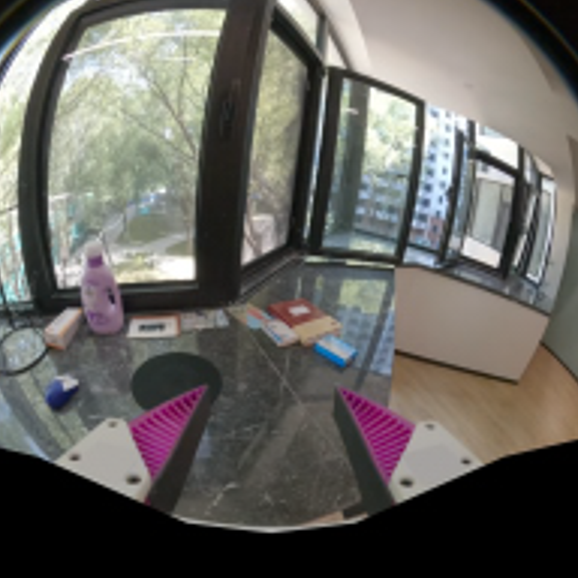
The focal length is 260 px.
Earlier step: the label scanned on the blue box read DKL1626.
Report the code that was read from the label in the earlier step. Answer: The code read from the label was DKL1626.
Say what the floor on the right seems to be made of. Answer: Wood or wood-look laminate
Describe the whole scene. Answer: A gripper with two pink-ribbed fingers reaches over a dark, shiny counter beside dark-framed windows. A purple bottle, several small boxes or packets, a dark round mat and a small blue item sit on the counter. Trees and tall buildings are visible outside, and there is a light wooden floor to the right.
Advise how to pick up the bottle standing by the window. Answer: Grip it gently around the body and keep it upright so that nothing spills.
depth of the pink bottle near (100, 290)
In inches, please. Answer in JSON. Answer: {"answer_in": 23.1}
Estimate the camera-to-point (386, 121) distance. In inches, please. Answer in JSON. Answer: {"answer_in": 48.9}
